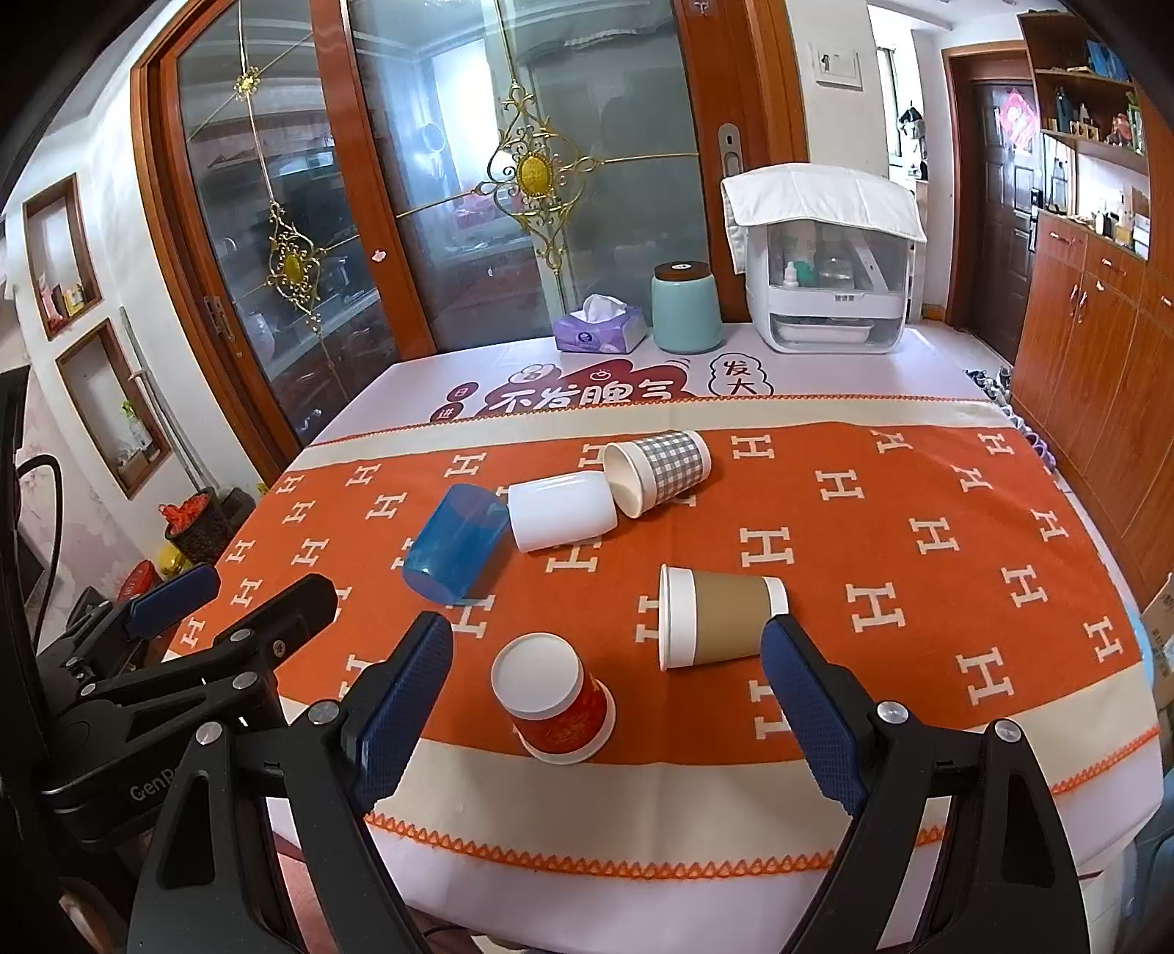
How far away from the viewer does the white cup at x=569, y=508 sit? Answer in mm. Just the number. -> 401
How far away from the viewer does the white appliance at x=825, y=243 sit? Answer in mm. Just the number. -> 544
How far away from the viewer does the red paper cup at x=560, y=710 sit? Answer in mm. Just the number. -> 237
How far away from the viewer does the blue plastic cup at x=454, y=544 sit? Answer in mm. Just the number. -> 388
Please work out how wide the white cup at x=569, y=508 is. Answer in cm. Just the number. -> 6.2
